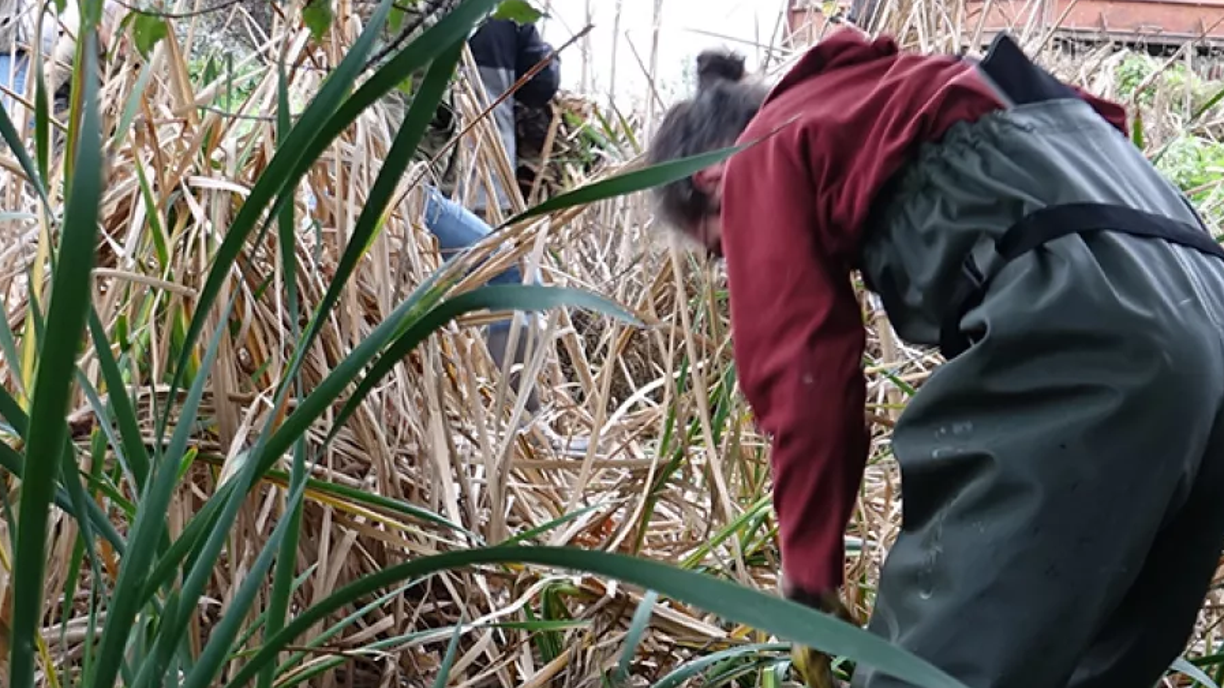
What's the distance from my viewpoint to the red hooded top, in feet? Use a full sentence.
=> The distance from the camera to the red hooded top is 9.1 ft.
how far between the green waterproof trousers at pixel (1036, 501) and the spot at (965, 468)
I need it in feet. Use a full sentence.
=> The straight-line distance between the green waterproof trousers at pixel (1036, 501) and the spot at (965, 468) is 0.3 ft.
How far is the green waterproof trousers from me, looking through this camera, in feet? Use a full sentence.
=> The green waterproof trousers lie at roughly 8.5 ft from the camera.
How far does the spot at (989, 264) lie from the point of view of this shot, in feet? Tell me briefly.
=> The spot at (989, 264) sits 8.8 ft from the camera.
